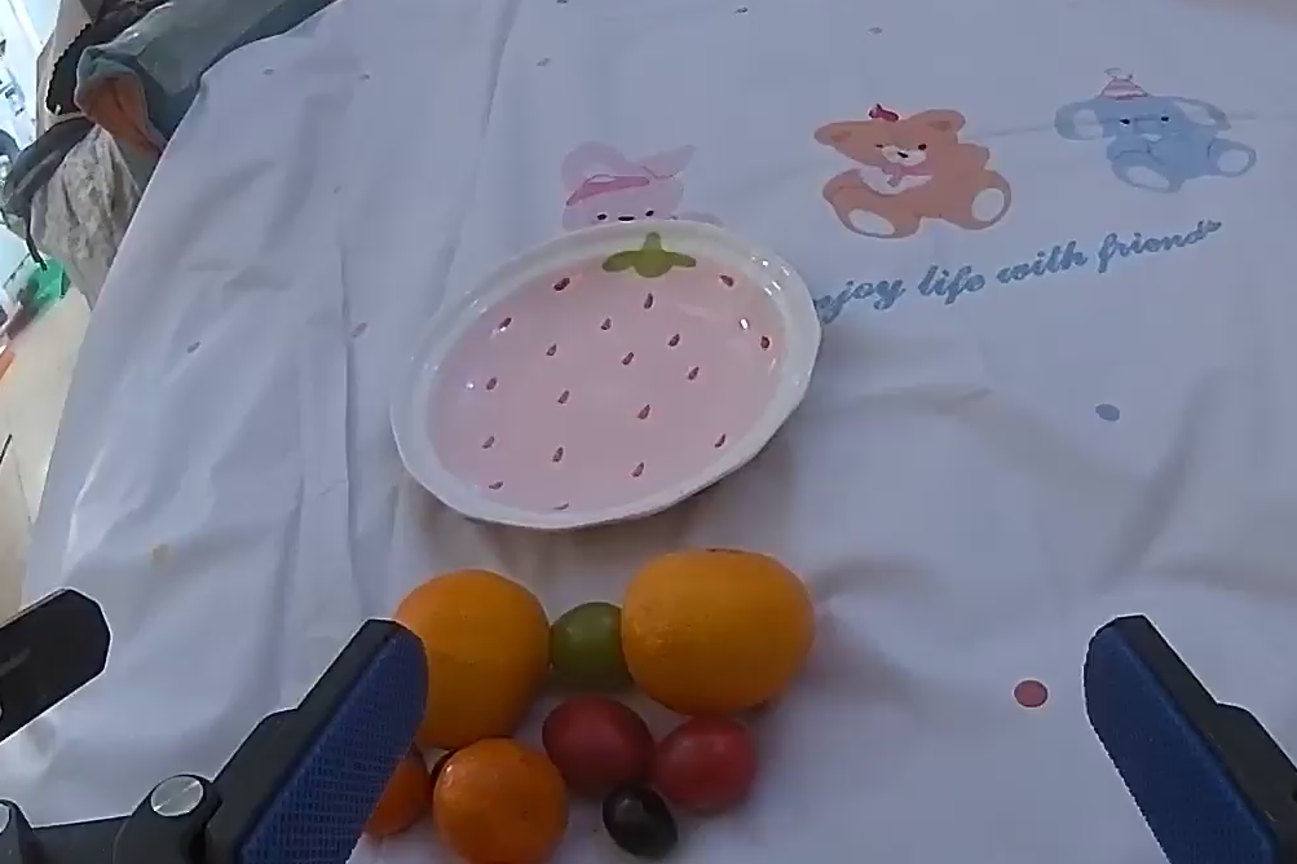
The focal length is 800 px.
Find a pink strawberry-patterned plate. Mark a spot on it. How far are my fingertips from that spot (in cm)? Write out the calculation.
Where the fingertips would meet: pixel (764, 618), depth ≈ 12.9 cm
Pink strawberry-patterned plate: pixel (605, 375), depth ≈ 38.4 cm
Ahead = object depth - fingertip depth = 38.4 - 12.9 = 25.5 cm
Right of the fingertips ≈ -7.5 cm
Down from the fingertips ≈ -4.8 cm
Total distance = √(ahead² + right² + down²) = √(25.5² + (-7.5)² + (-4.8)²) = 27.0 cm
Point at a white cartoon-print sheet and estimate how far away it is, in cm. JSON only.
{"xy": [1238, 305], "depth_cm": 32.9}
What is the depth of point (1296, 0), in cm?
53.1
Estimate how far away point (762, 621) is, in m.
0.237
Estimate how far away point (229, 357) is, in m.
0.405
